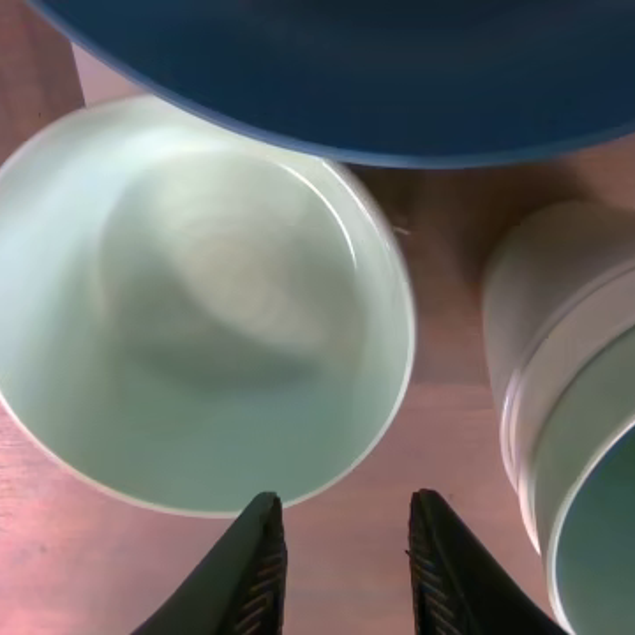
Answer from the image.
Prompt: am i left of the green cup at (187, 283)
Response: No.

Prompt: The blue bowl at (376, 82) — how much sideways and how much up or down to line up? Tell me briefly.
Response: Just 0.006m right and 0.063m up.

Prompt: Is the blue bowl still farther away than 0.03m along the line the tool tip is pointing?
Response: Yes.

